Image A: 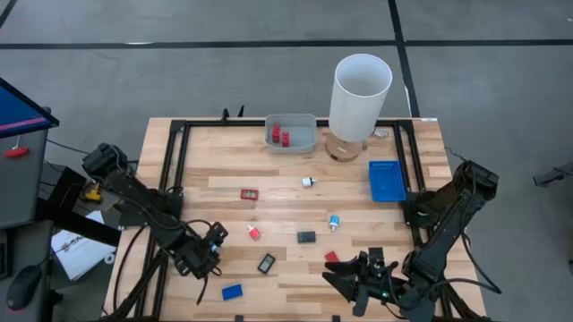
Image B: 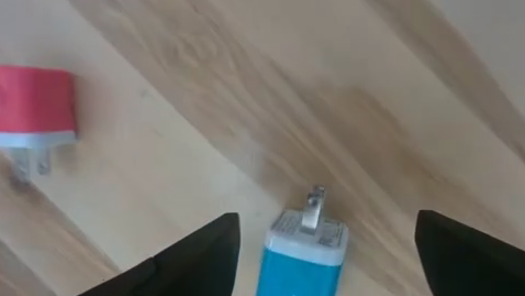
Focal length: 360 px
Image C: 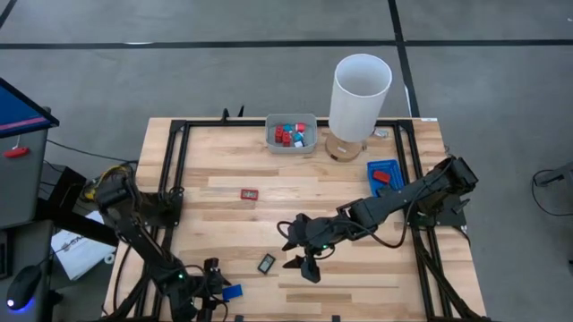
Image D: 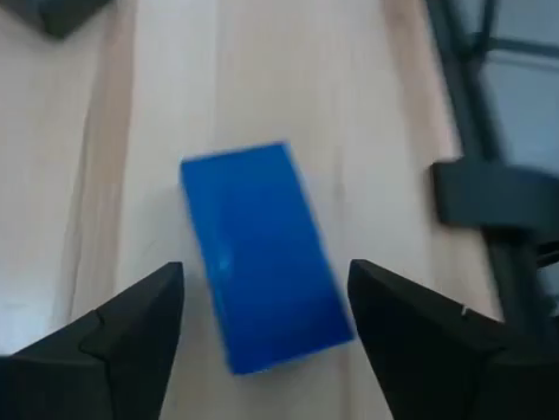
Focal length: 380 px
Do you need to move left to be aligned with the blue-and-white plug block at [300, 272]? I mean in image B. Yes.
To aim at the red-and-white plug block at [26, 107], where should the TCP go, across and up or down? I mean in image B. Left: 13.3 centimeters, up: 2.6 centimeters.
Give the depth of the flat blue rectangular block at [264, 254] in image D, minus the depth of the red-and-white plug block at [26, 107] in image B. -4.7 centimeters.
